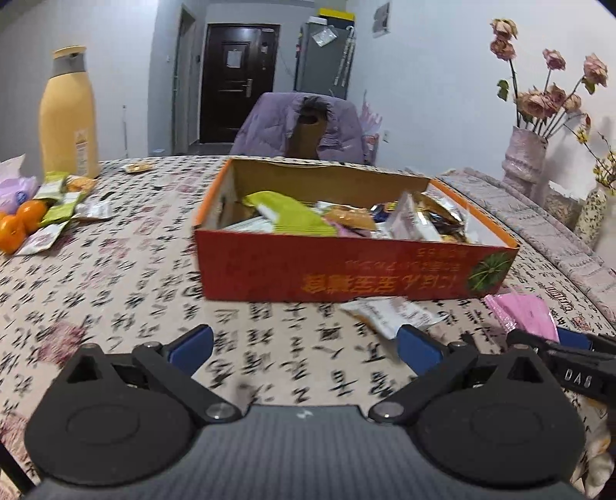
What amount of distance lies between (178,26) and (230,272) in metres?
3.68

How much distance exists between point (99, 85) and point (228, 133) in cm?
261.9

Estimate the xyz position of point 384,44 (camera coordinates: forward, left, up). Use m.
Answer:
(1.766, -0.630, 1.692)

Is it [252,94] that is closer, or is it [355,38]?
[355,38]

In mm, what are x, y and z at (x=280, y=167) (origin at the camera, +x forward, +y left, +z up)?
(407, 37, 130)

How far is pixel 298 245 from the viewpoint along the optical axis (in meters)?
0.21

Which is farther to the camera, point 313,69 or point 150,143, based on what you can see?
point 313,69

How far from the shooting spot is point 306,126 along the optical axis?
3.916ft

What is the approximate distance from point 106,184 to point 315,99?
0.96 metres

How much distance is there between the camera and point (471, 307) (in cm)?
27.1

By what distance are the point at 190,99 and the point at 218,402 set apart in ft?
14.90

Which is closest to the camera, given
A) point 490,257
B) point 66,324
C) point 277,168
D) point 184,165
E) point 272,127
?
point 66,324

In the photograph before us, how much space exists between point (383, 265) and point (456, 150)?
4.040ft

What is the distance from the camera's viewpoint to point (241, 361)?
0.629 ft

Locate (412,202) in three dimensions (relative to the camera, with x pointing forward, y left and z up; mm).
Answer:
(275, -109, 55)

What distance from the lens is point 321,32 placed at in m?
2.35

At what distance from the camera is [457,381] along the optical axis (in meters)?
0.07

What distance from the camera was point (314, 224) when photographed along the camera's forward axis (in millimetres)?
258

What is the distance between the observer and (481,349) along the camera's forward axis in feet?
0.72

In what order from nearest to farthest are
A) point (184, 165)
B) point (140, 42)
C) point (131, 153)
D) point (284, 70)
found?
point (184, 165)
point (140, 42)
point (131, 153)
point (284, 70)

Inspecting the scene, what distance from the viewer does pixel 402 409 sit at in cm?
5.8

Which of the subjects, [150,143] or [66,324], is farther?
[150,143]

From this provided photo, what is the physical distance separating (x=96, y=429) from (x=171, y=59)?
3.61 m
